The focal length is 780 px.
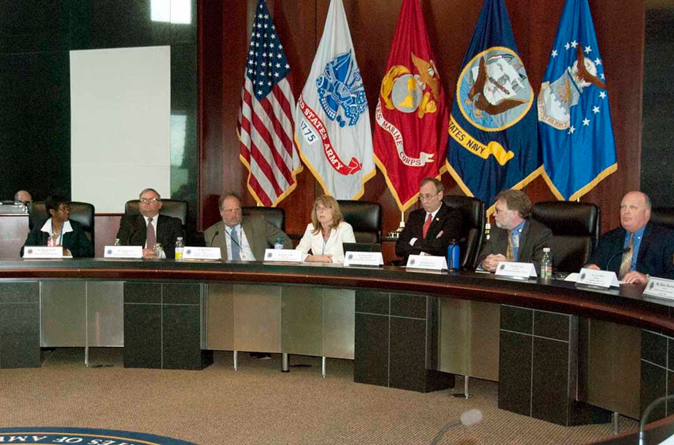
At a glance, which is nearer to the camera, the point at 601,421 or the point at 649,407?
the point at 649,407

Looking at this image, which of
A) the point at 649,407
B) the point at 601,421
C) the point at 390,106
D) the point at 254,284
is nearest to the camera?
the point at 649,407

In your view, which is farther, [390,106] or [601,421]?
[390,106]

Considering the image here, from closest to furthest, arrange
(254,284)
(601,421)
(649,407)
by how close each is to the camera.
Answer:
(649,407) → (601,421) → (254,284)

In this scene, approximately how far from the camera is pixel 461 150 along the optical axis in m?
6.33

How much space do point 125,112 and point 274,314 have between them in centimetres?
347

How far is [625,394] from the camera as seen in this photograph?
345 centimetres

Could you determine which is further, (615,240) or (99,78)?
(99,78)

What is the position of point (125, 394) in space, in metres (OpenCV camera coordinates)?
(-1.17, 0.94, 4.29)

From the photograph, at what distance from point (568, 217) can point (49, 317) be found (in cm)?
330

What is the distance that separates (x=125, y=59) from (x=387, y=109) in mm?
2639

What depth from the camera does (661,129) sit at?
549 centimetres

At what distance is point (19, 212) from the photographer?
6168 millimetres

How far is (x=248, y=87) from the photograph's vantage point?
709 cm

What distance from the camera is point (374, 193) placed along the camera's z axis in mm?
7121

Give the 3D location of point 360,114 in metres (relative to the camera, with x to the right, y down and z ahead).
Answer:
(0.21, -0.94, 6.79)

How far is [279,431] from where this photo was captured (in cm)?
361

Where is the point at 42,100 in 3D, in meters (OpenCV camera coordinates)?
(-2.87, -1.19, 7.59)

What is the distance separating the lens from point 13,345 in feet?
16.2

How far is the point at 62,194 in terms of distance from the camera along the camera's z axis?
751 centimetres

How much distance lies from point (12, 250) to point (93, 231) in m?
0.79

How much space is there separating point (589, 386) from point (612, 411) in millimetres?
155

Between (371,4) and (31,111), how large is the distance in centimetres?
346
